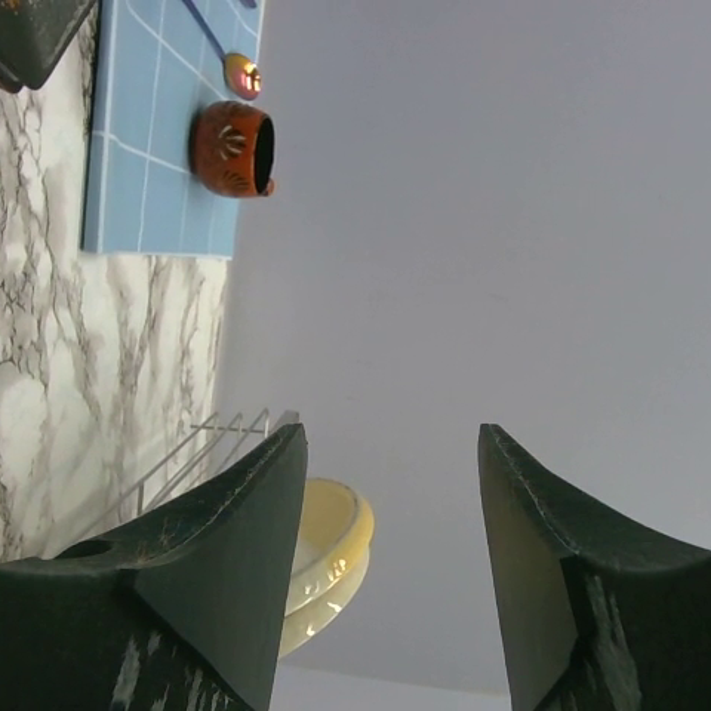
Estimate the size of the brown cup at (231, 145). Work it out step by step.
True size ≈ 7.9 cm
Edges: (231, 101), (231, 196)
Size in pixels = 196 - 101 = 95 px
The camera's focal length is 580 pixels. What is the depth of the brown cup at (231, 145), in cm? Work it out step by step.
Depth = focal length * true size / size in pixels = 580 * 7.9 / 95 = 48.2 cm
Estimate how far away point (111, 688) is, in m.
0.060
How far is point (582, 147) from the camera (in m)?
0.666
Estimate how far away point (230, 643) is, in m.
0.089
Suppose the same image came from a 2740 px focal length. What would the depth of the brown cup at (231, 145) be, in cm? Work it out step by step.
Depth = focal length * true size / size in pixels = 2740 * 7.9 / 95 = 227.9 cm
